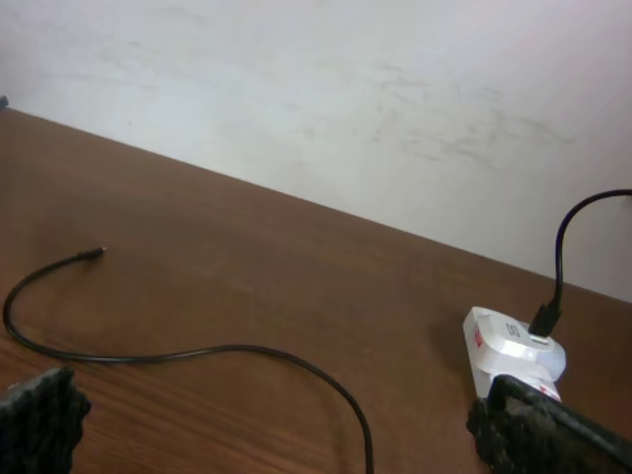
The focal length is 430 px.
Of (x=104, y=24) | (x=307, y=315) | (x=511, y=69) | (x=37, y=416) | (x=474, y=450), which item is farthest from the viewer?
(x=104, y=24)

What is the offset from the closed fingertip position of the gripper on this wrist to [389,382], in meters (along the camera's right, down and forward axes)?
(0.067, 0.086, 0.264)

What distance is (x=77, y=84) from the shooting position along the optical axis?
0.61 metres

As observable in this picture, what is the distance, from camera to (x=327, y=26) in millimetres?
533

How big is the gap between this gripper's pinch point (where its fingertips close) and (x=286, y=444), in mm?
212

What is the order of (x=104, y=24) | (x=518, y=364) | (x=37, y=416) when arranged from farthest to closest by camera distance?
(x=104, y=24) > (x=518, y=364) > (x=37, y=416)

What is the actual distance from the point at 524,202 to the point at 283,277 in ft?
1.19

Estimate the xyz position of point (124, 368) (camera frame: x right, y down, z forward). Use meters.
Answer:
(-0.136, 0.093, 0.292)

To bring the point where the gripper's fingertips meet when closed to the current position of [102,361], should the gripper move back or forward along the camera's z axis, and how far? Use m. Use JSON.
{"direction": "forward", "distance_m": 0.195}

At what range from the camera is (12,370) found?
26.4cm

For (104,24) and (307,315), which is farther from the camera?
(104,24)

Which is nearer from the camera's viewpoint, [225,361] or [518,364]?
[225,361]

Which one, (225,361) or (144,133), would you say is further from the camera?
(144,133)

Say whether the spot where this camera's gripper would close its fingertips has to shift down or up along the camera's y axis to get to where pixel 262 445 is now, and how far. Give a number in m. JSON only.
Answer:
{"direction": "down", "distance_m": 0.100}

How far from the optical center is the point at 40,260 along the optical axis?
36.3 cm

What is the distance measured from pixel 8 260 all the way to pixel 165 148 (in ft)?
1.07

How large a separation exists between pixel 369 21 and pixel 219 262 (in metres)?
0.34

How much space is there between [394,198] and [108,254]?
39.2 cm

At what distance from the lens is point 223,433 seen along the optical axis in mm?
271

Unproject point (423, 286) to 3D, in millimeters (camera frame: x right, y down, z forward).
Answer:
(126, 58, 515)

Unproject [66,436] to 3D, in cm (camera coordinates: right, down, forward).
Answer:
(-5.2, 4.2, 8.6)

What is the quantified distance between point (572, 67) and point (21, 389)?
613mm

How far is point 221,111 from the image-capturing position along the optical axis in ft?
1.97

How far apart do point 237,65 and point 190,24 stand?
0.08m

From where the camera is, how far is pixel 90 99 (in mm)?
617

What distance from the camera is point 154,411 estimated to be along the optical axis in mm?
270

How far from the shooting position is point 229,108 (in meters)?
0.60
